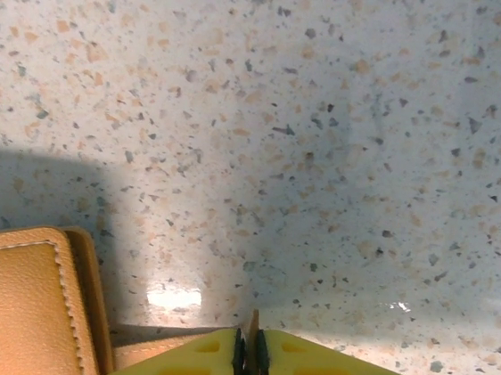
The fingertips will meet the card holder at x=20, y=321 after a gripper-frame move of 6.5 cm to the left, 0.2 cm up and 0.7 cm forward.
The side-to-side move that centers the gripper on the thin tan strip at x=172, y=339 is 2.4 cm to the left.
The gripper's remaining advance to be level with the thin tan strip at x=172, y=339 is 1.2 cm.
